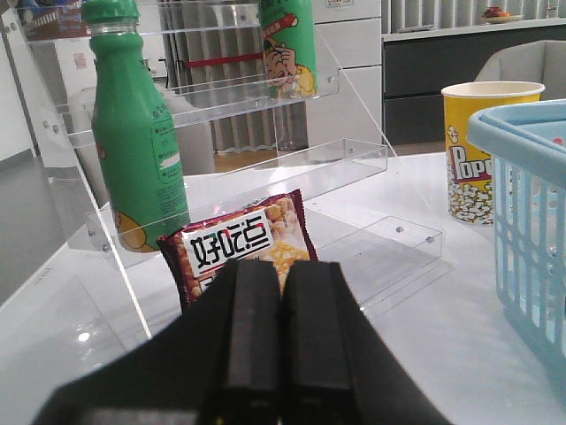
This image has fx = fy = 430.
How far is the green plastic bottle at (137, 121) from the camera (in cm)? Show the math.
Physical size ≈ 6.4 cm
Opposite edges: (93, 131), (172, 115)
Apparent size = √((172 - 93)² + (131 - 115)²) = 81 px
Distance from the camera = focal length · physical size / apparent size = 430 · 6.4 / 81 = 34.0 cm
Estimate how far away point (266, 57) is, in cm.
53.7
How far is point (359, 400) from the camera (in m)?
0.066
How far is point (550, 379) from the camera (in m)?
0.335
